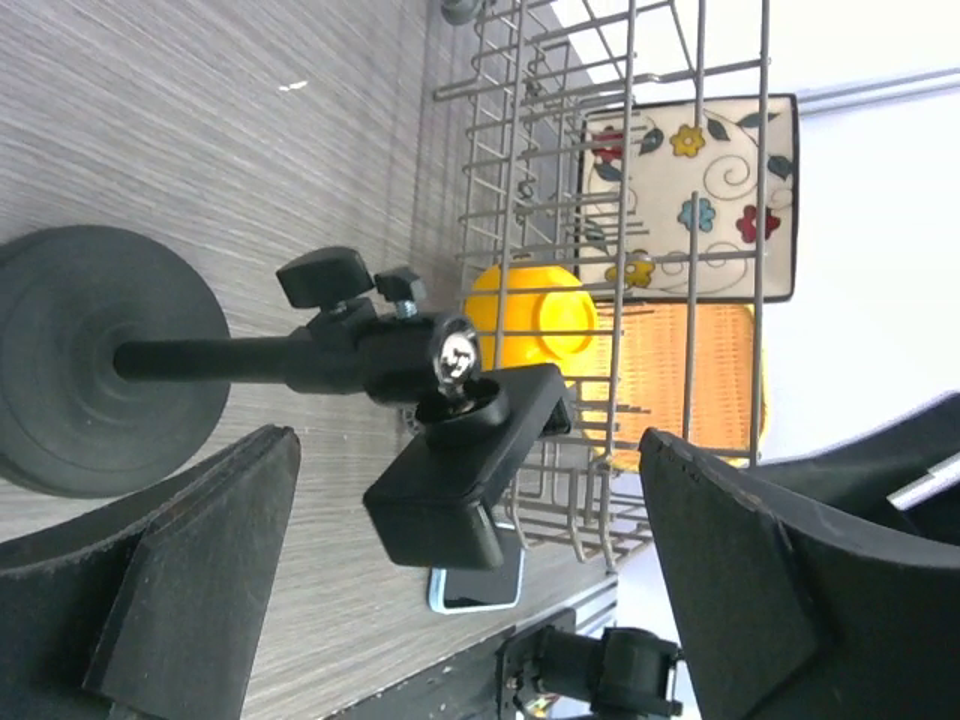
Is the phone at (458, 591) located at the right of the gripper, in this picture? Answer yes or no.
no
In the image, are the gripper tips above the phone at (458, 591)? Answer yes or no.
Yes.
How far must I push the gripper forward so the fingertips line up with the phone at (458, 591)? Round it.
3 in from the fingertips.
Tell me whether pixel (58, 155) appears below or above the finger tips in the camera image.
In the camera image, pixel (58, 155) is above the finger tips.
